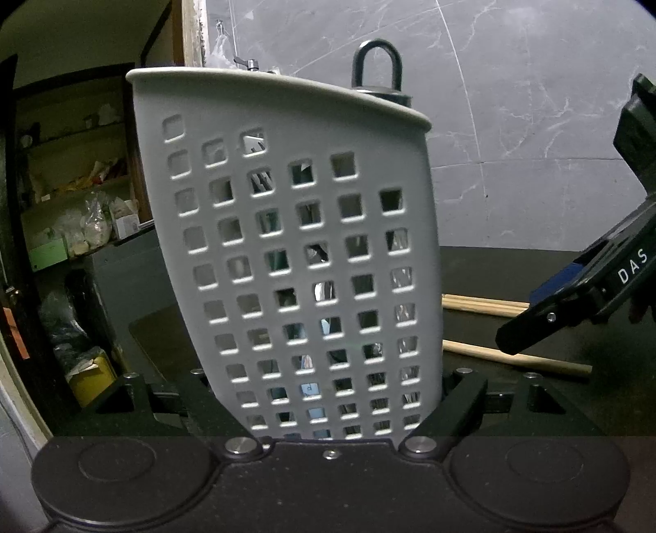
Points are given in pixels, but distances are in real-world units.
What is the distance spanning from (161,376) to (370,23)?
26.38 inches

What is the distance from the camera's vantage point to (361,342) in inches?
3.37

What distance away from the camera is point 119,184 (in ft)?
4.882

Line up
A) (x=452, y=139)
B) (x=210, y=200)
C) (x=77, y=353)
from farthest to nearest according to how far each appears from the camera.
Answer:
1. (x=77, y=353)
2. (x=452, y=139)
3. (x=210, y=200)

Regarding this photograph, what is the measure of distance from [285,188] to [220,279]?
0.029m

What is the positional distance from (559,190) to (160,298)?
3.892 feet

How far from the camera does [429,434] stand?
0.063 meters

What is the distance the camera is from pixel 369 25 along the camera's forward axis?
436 mm

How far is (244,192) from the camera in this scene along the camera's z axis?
72mm

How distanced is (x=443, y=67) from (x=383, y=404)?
53.2 cm

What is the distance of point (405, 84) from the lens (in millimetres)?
454

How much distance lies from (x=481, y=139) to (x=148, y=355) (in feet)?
1.841

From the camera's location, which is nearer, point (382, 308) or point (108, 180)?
point (382, 308)

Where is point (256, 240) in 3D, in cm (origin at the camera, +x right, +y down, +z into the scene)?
(-1.9, -1.1, 7.6)

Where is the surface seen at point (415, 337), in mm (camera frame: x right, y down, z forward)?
(26, 16, 88)

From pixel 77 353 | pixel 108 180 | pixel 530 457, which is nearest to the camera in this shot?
pixel 530 457

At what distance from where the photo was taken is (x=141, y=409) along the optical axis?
67 mm

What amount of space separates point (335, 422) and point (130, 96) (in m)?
2.147

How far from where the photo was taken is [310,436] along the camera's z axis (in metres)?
0.095

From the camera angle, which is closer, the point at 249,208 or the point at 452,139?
the point at 249,208

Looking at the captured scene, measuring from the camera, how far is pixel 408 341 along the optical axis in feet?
0.294

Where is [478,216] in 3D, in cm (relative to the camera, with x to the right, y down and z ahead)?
(25.2, -11.3, 46.5)

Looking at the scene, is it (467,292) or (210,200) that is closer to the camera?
(210,200)
